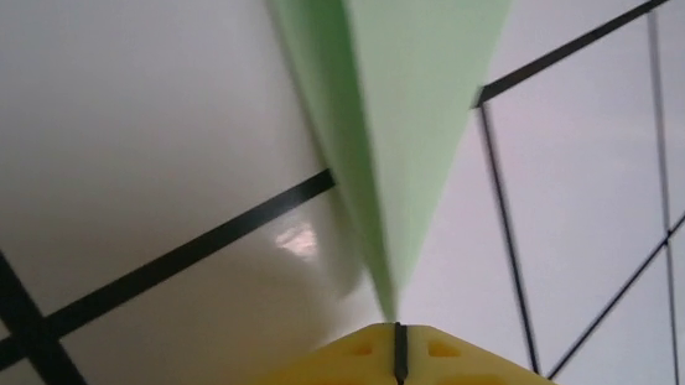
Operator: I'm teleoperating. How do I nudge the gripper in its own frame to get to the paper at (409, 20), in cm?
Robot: right: 0.2, up: 5.5, forward: 3.5
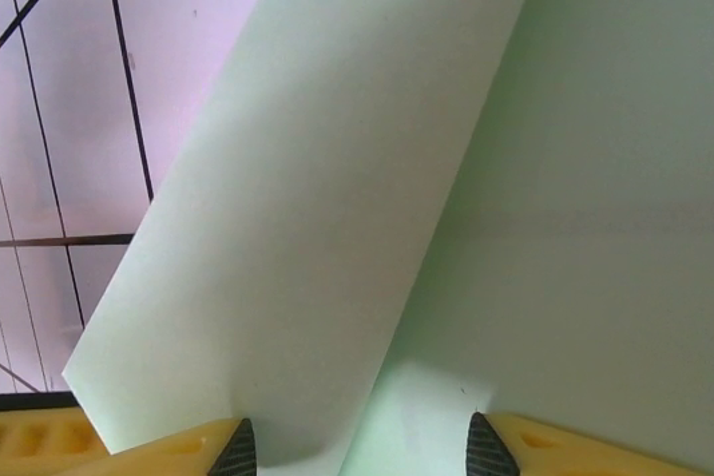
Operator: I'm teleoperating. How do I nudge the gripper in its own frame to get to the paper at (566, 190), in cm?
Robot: right: 2.9, up: 4.6, forward: 0.4
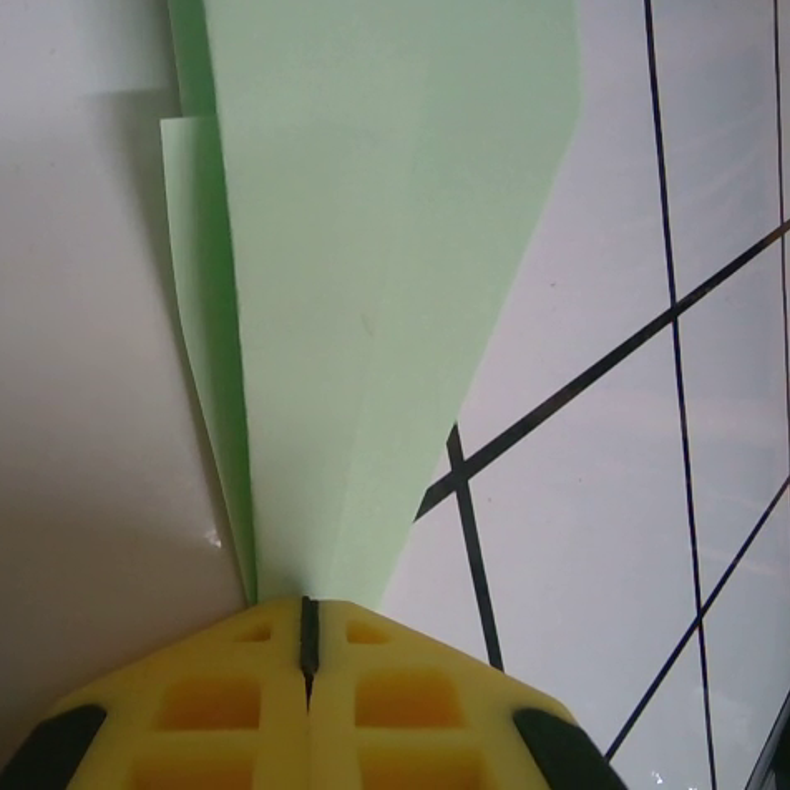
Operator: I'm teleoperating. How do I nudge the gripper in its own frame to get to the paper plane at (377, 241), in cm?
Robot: right: 1.0, up: 5.0, forward: 2.7
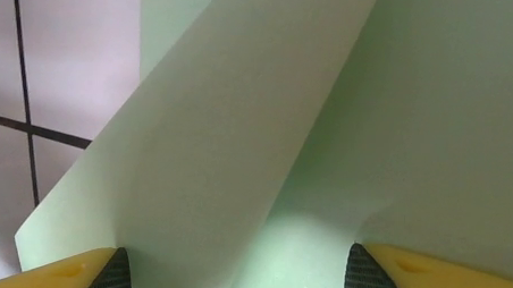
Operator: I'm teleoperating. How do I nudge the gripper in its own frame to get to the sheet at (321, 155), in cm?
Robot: right: 1.7, up: 2.0, forward: 1.2
